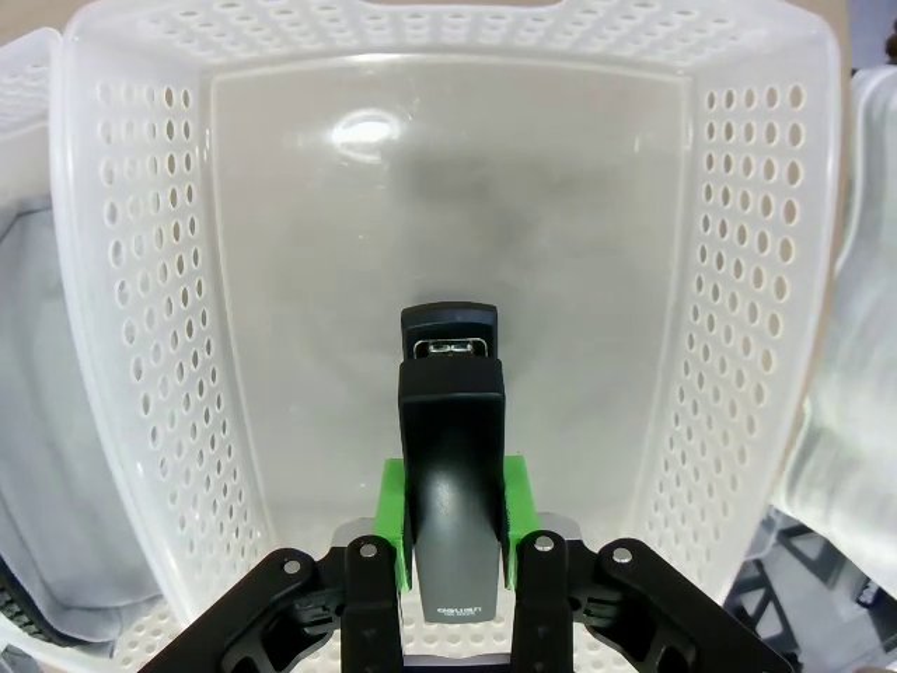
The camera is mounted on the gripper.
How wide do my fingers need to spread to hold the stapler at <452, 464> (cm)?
2.5 centimetres
